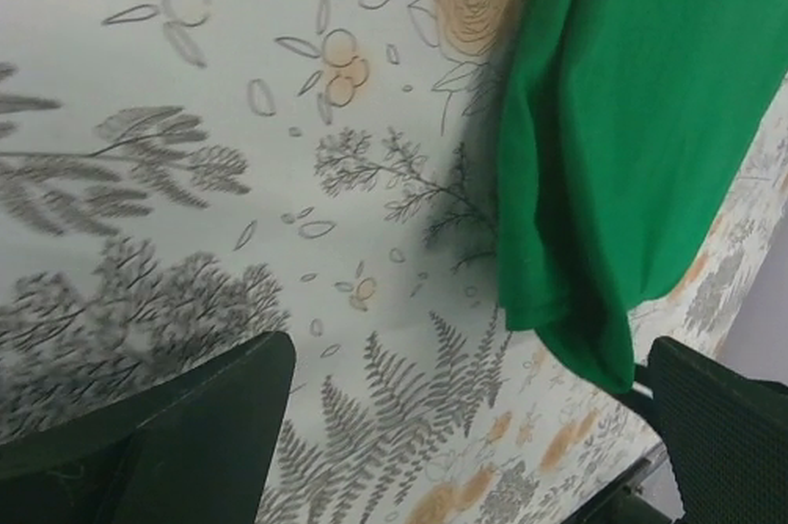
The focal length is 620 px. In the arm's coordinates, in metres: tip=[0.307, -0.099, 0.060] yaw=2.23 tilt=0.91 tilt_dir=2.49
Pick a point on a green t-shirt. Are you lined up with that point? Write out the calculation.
Green t-shirt: at (674, 5)
Going straight down, the gripper lands at: (336, 272)
Error right in the image ≈ 0.141 m
Error up in the image ≈ 0.046 m
Image right, in the arm's axes = (cos(yaw), sin(yaw)) = (cos(2.23), sin(2.23)) = (-0.612, 0.790)
Image up, in the arm's axes = (-sin(yaw), cos(yaw)) = (-0.790, -0.612)
Move = error right × image right + error up × image up = 0.141 × (-0.612, 0.790) + 0.046 × (-0.790, -0.612) = (-0.123, 0.083) m
New position = tip + move = (0.307, -0.099) + (-0.123, 0.083) = (0.184, -0.016) m
Distance to move = √((-0.123)² + 0.083²) = 0.148 m
Lined up (within 0.02 m)? 0.148 ≥ 0.02, so no
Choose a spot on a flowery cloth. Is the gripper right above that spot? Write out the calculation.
Flowery cloth: at (240, 88)
Going straight down, the gripper lands at: (336, 272)
Error right in the image ≈ -0.016 m
Error up in the image ≈ 0.058 m
Image right, in the arm's axes = (cos(yaw), sin(yaw)) = (cos(2.23), sin(2.23)) = (-0.612, 0.790)
Image up, in the arm's axes = (-sin(yaw), cos(yaw)) = (-0.790, -0.612)
Move = error right × image right + error up × image up = -0.016 × (-0.612, 0.790) + 0.058 × (-0.790, -0.612) = (-0.036, -0.048) m
New position = tip + move = (0.307, -0.099) + (-0.036, -0.048) = (0.271, -0.147) m
Distance to move = √((-0.036)² + (-0.048)²) = 0.060 m
Lined up (within 0.02 m)? 0.060 ≥ 0.02, so no
